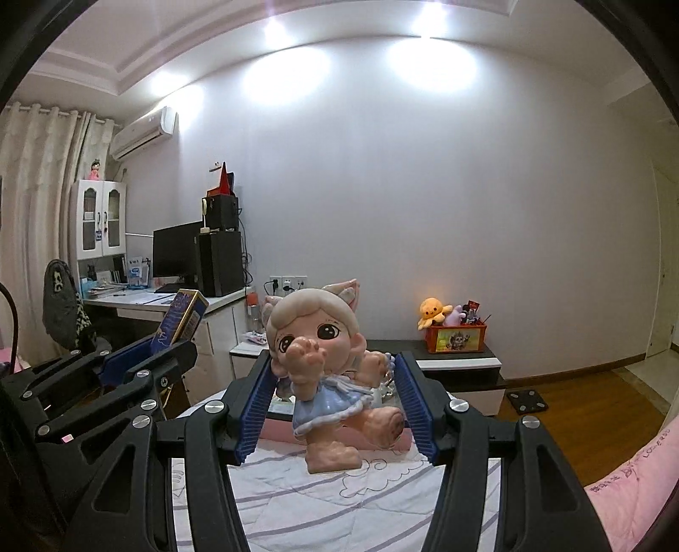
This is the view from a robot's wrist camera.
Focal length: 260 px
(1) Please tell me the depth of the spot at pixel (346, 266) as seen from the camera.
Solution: 1.5 m
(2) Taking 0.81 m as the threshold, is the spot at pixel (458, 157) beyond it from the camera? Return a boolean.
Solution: true
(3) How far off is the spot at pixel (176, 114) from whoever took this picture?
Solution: 1.5 m
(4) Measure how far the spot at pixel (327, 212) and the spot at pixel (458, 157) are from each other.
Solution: 0.9 m
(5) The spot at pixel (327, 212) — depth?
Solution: 1.5 m
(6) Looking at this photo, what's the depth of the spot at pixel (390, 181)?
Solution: 1.4 m
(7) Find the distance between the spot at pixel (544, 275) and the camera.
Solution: 1.3 m
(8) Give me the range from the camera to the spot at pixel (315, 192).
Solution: 1.4 m
